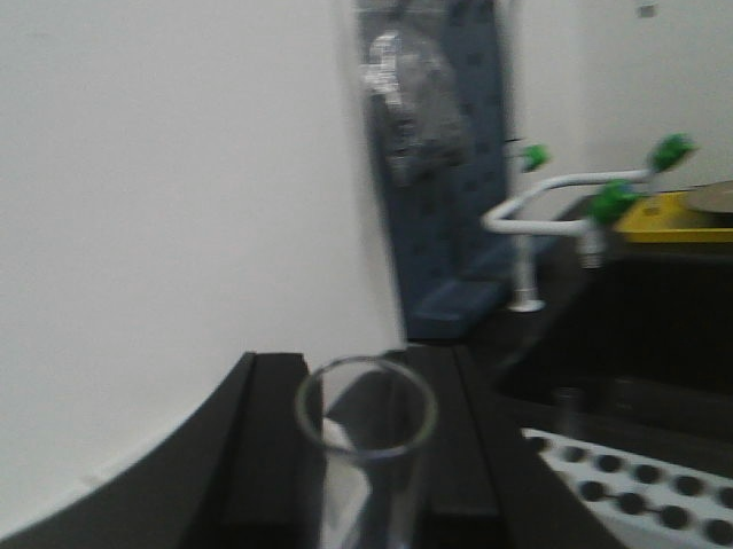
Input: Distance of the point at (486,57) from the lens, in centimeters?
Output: 101.0
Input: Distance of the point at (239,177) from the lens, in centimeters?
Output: 67.3
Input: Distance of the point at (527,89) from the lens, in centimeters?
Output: 123.0
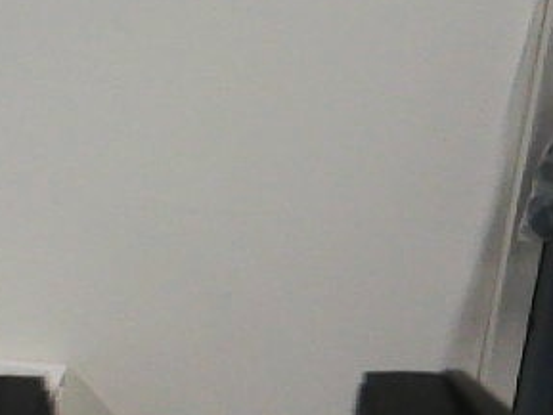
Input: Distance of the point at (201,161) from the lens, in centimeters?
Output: 68.6
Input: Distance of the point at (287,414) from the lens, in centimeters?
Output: 73.3
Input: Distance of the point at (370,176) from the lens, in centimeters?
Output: 69.2
